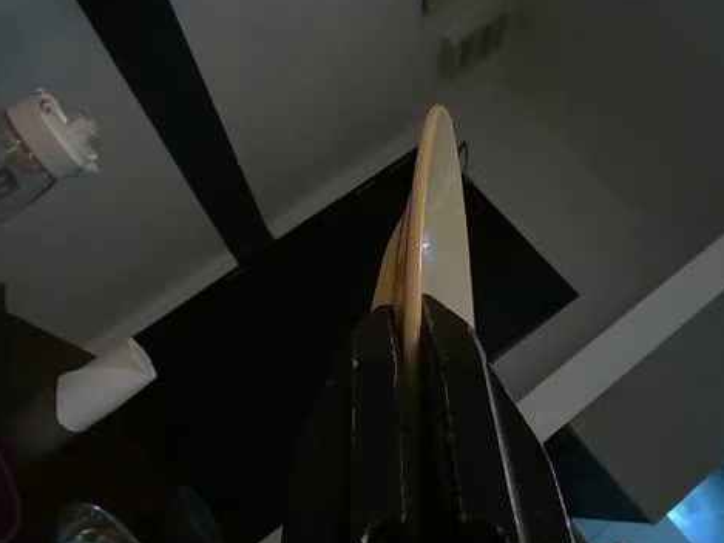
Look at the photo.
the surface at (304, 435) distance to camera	81 mm
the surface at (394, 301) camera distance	112 mm
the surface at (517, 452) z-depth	77 mm
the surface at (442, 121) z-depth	170 mm
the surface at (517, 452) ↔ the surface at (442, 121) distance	112 mm
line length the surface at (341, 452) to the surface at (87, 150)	456 mm
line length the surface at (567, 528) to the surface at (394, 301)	50 mm
